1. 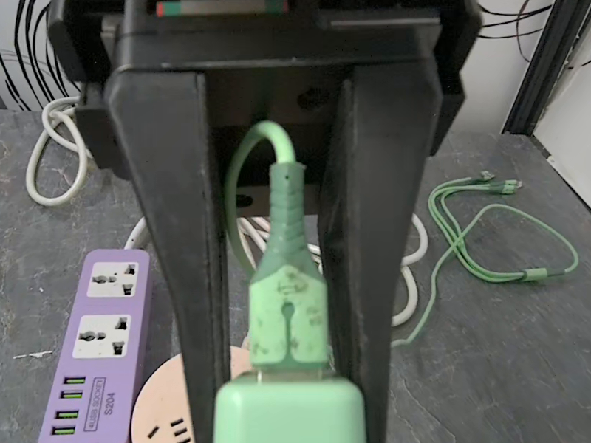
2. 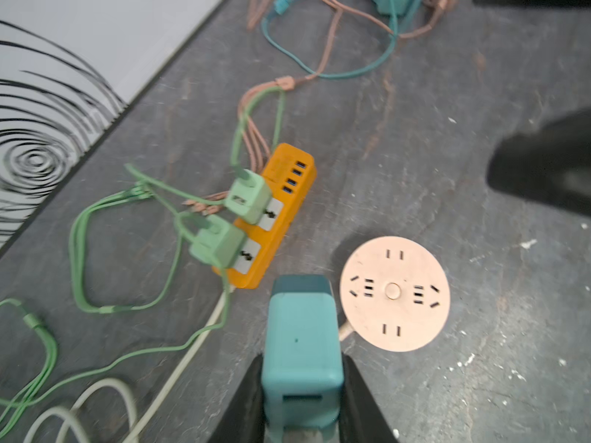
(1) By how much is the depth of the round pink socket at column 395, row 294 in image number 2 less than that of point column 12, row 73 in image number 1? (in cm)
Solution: 39.5 cm
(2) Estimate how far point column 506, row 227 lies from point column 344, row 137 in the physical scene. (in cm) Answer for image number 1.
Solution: 46.8 cm
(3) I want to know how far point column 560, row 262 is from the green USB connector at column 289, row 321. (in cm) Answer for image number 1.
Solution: 48.2 cm
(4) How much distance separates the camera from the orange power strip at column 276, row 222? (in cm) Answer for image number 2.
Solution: 27.2 cm
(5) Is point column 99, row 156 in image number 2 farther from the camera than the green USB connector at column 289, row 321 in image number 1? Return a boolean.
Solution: true
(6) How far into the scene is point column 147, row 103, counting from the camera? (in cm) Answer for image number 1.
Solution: 10.1 cm
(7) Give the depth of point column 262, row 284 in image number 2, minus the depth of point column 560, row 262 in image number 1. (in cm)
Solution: -20.5 cm
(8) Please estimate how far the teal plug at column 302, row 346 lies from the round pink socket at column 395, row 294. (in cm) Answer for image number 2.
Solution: 18.2 cm
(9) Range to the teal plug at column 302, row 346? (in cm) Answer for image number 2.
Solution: 8.0 cm
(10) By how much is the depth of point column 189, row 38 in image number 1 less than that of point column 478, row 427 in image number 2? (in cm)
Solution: 11.2 cm
